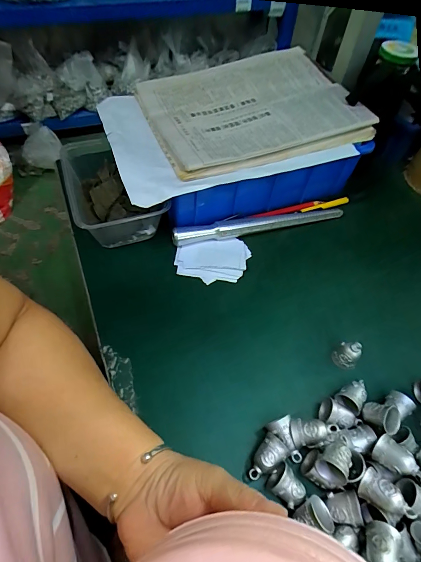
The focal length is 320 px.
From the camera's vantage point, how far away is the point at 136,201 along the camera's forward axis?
0.358m

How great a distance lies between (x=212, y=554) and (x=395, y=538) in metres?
0.204

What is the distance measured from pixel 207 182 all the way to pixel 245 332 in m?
0.174

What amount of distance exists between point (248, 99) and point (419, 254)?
313mm

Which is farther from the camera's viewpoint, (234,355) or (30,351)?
(234,355)

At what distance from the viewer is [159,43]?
1.428 metres

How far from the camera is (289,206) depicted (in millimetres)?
467

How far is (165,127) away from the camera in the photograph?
0.417 m

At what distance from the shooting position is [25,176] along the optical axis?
1.862 m

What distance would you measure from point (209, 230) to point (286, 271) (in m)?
0.111

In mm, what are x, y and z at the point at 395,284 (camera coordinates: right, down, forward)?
(233, 5, 406)

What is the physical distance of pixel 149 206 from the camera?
36.2 cm

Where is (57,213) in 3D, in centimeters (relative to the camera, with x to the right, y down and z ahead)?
(-76.9, -33.7, 162.4)

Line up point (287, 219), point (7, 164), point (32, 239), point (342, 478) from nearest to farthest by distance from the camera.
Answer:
point (342, 478), point (287, 219), point (32, 239), point (7, 164)

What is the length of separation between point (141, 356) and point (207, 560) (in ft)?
0.788

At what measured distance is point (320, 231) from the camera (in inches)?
17.51

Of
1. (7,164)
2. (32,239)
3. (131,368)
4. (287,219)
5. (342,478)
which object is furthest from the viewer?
(7,164)

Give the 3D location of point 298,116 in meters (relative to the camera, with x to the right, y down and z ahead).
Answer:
(0.113, -0.212, 0.416)

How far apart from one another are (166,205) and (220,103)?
18.2cm

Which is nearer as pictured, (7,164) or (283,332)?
(283,332)

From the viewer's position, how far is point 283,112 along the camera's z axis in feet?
1.394

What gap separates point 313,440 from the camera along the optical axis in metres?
0.276
